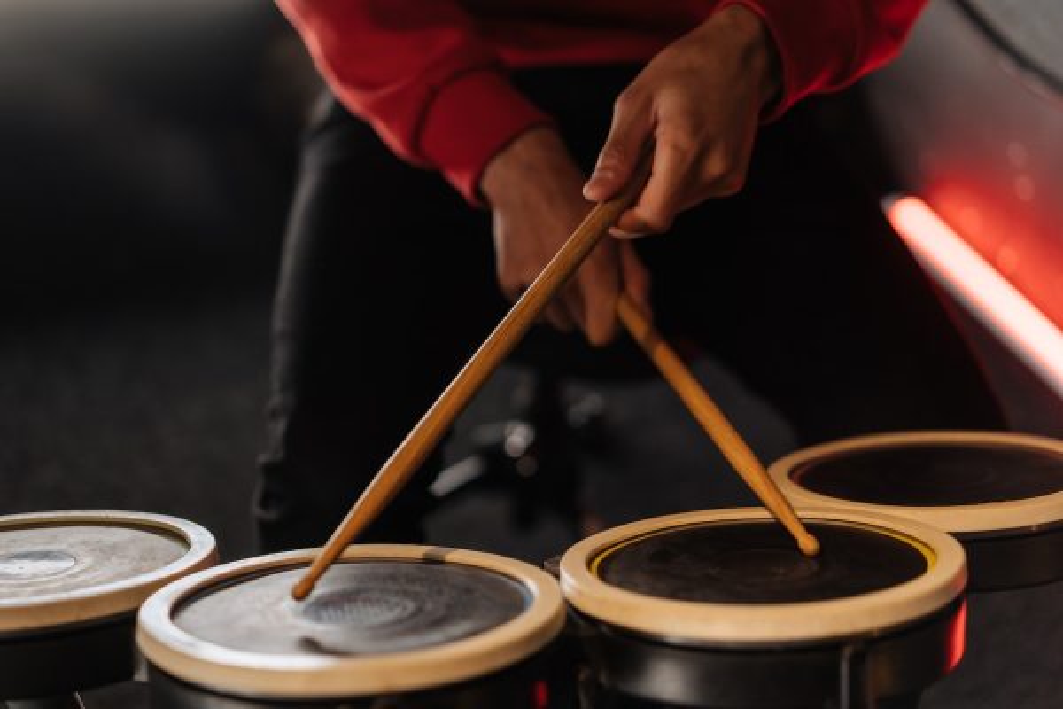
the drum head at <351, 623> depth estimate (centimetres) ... 116
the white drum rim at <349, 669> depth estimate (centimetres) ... 107
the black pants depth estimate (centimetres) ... 172
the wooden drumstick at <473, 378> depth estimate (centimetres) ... 123
